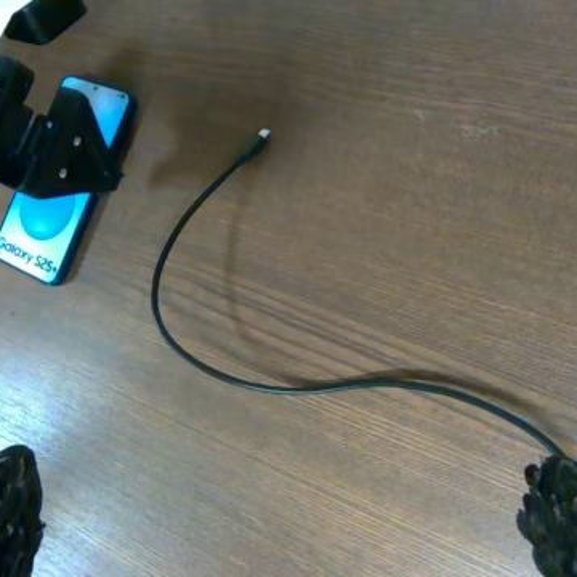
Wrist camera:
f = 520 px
[request] What is the projected distance from the fingertips to the phone near [45, 225] along the approach direction? Answer in a sentence.
[reply] Looking down the gripper's axis, the fingertips are behind the phone near [45, 225] by 309 mm.
[request] Does reaching the phone near [45, 225] mean moving the hand left or right? Answer in a sentence.
[reply] To reach the phone near [45, 225], the hand has to go left.
